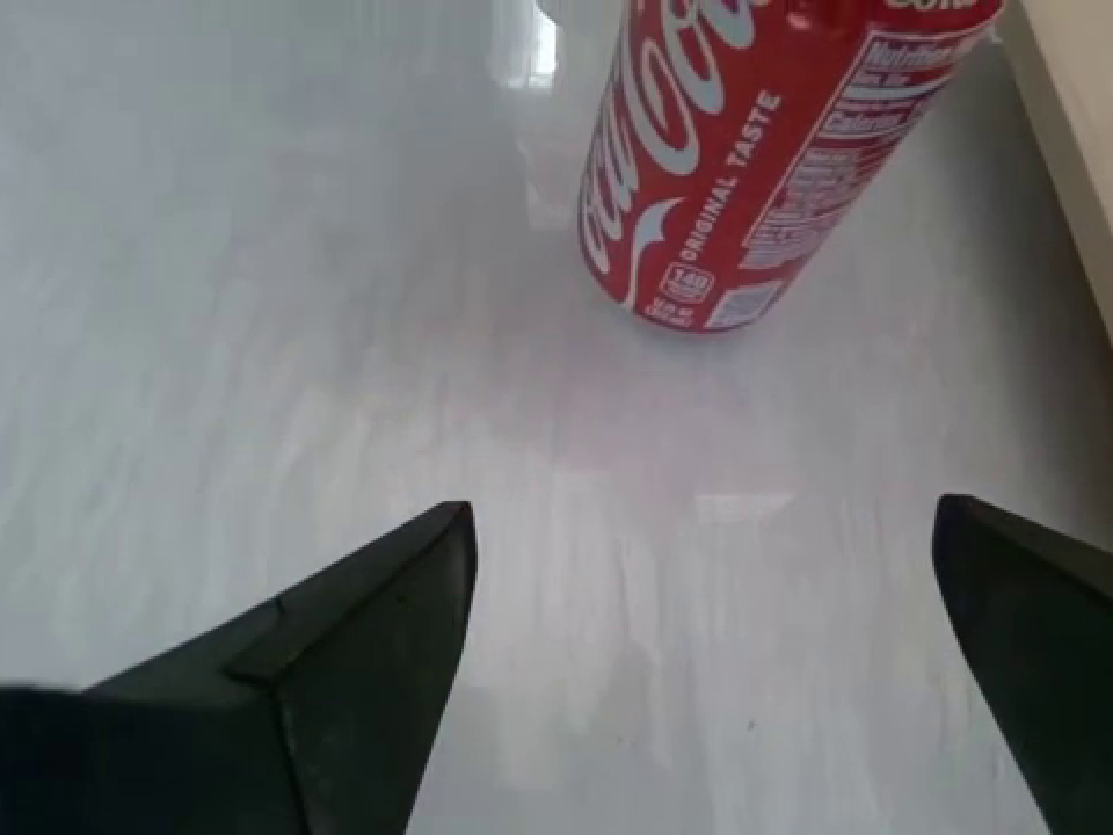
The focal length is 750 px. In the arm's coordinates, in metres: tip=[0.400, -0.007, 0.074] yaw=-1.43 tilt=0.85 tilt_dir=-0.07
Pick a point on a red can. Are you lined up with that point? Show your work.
Red can: at (768, 91)
Spot straight below the gripper: (602, 642)
Gap right in the image: about 0.009 m
Gap up in the image: about 0.075 m
Image right, in the arm's axes = (cos(yaw), sin(yaw)) = (cos(-1.43), sin(-1.43)) = (0.140, -0.990)
Image up, in the arm's axes = (-sin(yaw), cos(yaw)) = (0.990, 0.140)
Move = gap right * image right + gap up * image up = 0.009 * (0.140, -0.990) + 0.075 * (0.990, 0.140) = (0.076, 0.002) m
Goal = tip + move = (0.400, -0.007) + (0.076, 0.002) = (0.476, -0.005) m
Distance to move = sqrt(0.076^2 + 0.002^2) = 0.076 m
Lined up (within 0.02 m)? 0.076 >= 0.02, so no
